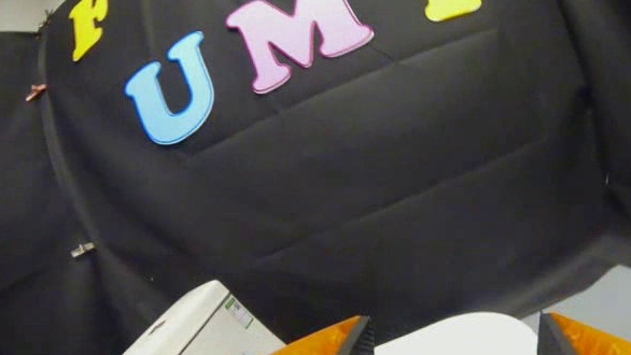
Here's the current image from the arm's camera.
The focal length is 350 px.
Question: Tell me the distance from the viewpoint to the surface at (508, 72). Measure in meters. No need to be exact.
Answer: 0.84

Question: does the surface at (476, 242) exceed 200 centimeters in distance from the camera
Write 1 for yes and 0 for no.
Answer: 0

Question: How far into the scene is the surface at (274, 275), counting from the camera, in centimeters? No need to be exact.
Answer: 107

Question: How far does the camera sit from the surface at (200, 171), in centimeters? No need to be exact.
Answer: 105

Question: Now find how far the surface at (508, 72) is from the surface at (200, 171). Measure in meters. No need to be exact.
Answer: 0.96

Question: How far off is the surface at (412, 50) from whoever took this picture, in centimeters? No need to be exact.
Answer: 88

